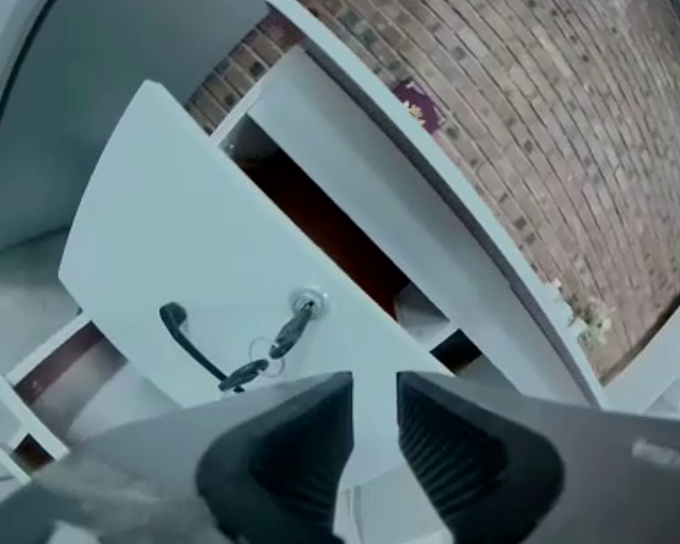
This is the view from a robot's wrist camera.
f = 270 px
Prompt: What's the distance to the surface at (213, 68) from the camera position?
Response: 57.3 centimeters.

Prompt: Please compare the surface at (309, 147) and the surface at (516, 23) and say which is nearer to the camera.
Response: The surface at (309, 147).

Prompt: So how far is the surface at (516, 23) from the surface at (539, 392)?
Response: 98.3 centimeters.

Prompt: Which of the two, the surface at (539, 392) or the surface at (206, 68), is further from the camera?
Response: The surface at (206, 68).

Prompt: The surface at (475, 209) — depth?
Response: 17.1 centimeters.

Prompt: Tell me how far into the scene the surface at (608, 339) sits, measured from the camera.
Response: 90.9 centimeters.

